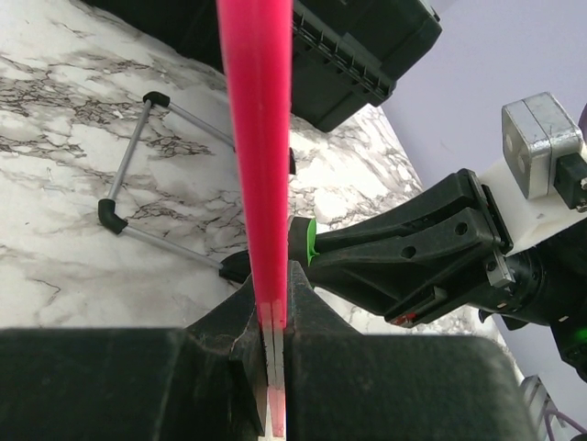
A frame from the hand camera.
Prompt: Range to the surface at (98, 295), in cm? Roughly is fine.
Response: around 22 cm

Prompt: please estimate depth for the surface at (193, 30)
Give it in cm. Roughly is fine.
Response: around 36 cm

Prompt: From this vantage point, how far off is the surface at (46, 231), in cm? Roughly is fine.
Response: around 22 cm

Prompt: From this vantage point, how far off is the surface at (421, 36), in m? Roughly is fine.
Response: around 0.43 m

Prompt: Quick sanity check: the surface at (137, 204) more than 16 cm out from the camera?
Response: yes

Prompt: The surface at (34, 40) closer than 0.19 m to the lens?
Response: no

